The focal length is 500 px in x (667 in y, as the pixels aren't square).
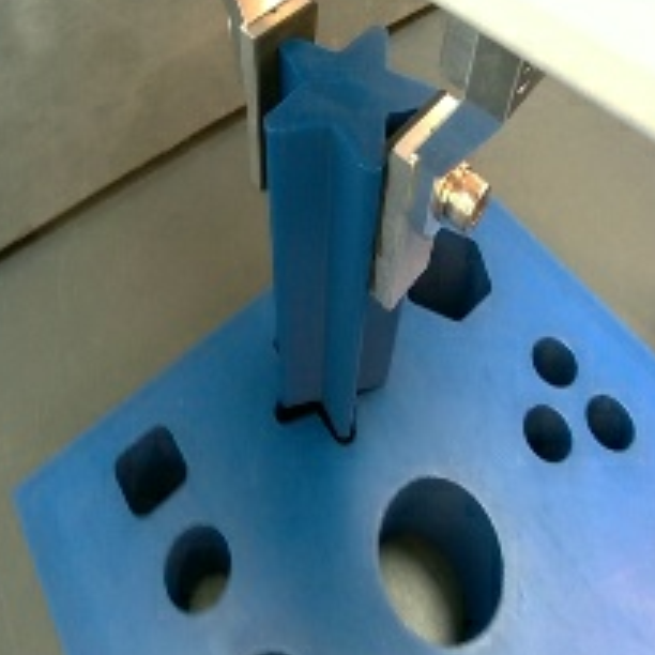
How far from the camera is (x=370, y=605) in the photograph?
0.165 metres

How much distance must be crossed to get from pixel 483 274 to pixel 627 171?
0.181 metres

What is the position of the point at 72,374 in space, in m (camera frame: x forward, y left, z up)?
(0.249, 0.130, -0.018)

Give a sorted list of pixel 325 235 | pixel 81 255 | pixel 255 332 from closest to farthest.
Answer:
pixel 325 235 → pixel 255 332 → pixel 81 255

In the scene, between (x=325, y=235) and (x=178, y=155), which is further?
(x=178, y=155)

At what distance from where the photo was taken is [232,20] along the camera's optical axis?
0.429ft

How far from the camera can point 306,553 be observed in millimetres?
171

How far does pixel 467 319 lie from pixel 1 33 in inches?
10.69

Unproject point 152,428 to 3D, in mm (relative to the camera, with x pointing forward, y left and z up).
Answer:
(187, 66, -29)

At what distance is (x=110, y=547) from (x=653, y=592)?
0.182 metres

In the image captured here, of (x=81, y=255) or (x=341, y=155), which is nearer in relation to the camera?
(x=341, y=155)

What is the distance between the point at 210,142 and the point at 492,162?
0.190 m

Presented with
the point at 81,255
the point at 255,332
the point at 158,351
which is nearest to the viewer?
the point at 255,332

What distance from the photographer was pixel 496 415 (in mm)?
198

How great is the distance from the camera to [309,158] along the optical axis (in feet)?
0.396

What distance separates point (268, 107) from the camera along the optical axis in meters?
0.139

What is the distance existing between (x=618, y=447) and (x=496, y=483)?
6.0 cm

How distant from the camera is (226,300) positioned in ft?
0.903

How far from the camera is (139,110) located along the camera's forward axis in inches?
12.10

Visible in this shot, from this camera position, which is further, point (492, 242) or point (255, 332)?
point (492, 242)

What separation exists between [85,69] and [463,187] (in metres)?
0.266

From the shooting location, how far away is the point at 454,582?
0.215 m

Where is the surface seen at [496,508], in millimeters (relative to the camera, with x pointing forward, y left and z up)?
(181, -59, -48)
